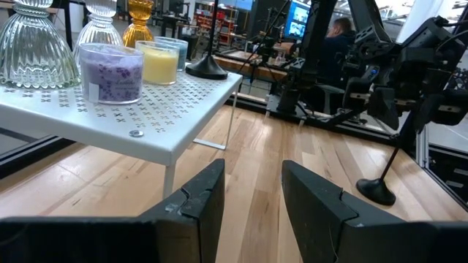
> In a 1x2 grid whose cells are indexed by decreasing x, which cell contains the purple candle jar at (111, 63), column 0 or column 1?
Column 1
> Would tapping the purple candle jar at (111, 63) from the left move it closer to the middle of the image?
Yes
